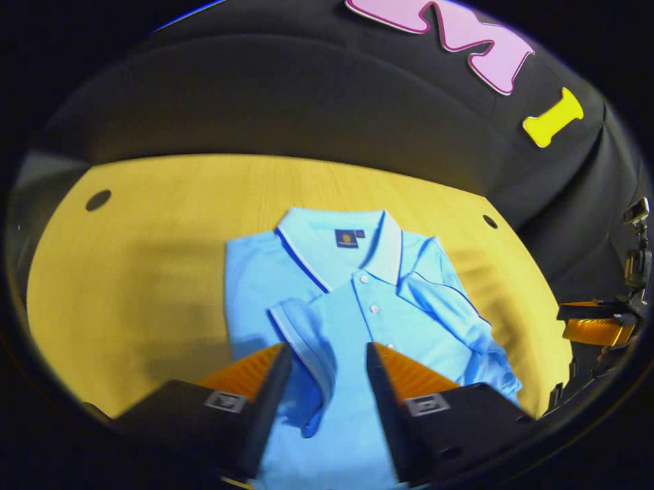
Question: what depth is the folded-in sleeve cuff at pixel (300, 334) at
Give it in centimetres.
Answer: Depth: 17.3 cm.

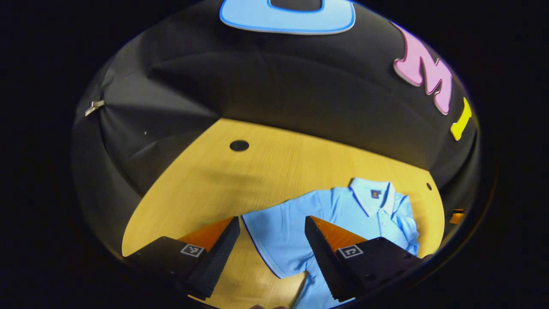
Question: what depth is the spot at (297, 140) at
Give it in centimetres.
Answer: Depth: 41.7 cm.

